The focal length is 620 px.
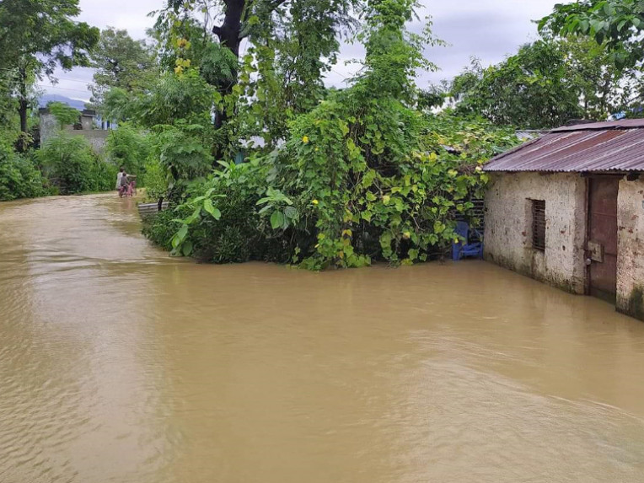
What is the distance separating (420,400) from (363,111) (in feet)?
21.5

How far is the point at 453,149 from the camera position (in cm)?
1146

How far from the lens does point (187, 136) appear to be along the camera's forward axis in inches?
542

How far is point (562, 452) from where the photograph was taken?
4104 mm

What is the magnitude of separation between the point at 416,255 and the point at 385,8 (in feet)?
14.8

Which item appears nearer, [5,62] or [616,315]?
[616,315]

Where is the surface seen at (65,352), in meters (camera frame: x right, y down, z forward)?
(-2.69, 1.16, 6.52)

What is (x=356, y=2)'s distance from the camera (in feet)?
49.2

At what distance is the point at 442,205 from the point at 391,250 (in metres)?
1.23

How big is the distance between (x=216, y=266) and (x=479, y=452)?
777 cm

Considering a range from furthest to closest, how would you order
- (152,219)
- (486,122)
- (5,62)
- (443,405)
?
(5,62)
(152,219)
(486,122)
(443,405)

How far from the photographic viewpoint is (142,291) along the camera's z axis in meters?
9.39

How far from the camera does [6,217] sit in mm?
20915

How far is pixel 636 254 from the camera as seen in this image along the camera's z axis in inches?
282

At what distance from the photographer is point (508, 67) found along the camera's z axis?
58.4 feet

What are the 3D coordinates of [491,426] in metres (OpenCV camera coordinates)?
(1.24, 1.35, 4.53)

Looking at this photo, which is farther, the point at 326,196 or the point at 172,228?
the point at 172,228

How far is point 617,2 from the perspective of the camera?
1063 cm

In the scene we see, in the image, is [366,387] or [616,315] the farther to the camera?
[616,315]

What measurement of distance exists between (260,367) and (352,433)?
67.2 inches

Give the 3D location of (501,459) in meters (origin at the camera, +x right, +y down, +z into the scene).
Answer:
(1.17, 1.42, 4.03)

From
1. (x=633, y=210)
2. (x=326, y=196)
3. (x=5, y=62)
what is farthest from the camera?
(x=5, y=62)

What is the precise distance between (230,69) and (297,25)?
6.83 ft
